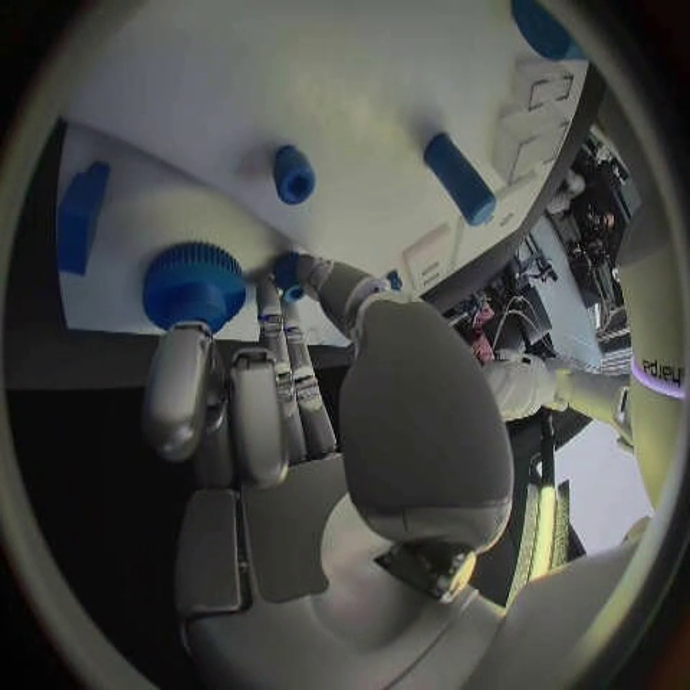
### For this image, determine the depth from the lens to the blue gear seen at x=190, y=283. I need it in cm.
8.1 centimeters

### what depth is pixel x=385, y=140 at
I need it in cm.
6.6 centimeters

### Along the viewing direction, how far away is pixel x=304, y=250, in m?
0.122 meters

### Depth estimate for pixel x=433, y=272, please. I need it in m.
0.234 meters

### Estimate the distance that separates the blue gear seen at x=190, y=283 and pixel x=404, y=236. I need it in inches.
6.3 inches

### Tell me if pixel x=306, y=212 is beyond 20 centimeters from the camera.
no

